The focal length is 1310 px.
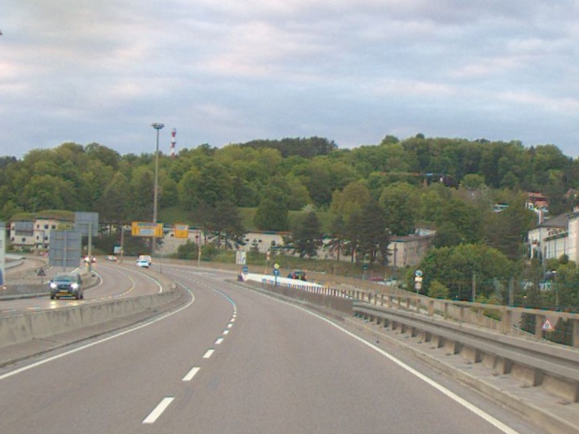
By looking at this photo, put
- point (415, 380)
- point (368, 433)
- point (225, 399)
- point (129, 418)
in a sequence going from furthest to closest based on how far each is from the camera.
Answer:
1. point (415, 380)
2. point (225, 399)
3. point (129, 418)
4. point (368, 433)

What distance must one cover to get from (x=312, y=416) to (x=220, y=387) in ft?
14.5

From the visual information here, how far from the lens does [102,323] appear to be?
41.4m

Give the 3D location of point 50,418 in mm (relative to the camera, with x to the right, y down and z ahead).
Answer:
(-2669, 2141, 14684)

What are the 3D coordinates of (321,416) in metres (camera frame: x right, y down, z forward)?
(0.36, 2.20, 15.09)

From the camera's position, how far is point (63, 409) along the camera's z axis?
15659 millimetres

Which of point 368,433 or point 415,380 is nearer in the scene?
point 368,433

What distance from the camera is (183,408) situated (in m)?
15.9

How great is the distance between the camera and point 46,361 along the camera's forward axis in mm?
24308

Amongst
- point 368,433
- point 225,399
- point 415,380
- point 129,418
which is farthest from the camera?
point 415,380

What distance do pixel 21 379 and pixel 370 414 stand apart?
7118mm

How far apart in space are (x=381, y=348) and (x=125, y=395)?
13.8 m

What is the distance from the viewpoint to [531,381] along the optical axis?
1819 cm

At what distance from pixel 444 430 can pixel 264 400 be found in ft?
13.1

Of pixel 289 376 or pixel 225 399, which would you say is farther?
pixel 289 376

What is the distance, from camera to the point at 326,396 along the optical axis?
17778 mm

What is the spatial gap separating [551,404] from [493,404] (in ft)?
6.99

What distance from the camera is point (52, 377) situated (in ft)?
68.0

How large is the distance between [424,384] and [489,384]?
213 centimetres

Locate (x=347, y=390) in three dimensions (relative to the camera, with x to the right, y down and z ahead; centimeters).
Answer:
(84, 238, 1886)

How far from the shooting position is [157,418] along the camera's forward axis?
48.8 ft

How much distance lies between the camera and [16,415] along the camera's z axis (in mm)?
14925
